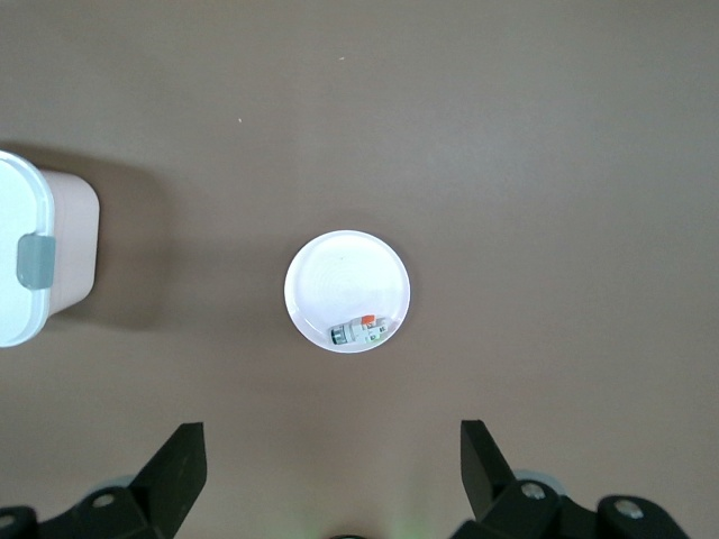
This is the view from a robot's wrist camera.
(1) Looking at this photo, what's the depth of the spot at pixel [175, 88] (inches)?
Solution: 24.3 inches.
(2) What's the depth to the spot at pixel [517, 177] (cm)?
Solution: 61.6 centimeters.
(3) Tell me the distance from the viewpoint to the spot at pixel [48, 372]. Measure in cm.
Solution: 70.3 centimeters.
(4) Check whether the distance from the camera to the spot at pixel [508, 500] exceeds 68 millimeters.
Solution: Yes.
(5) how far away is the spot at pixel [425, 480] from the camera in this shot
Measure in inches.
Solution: 27.7 inches.
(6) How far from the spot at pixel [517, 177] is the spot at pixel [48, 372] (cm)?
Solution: 79.5 centimeters.
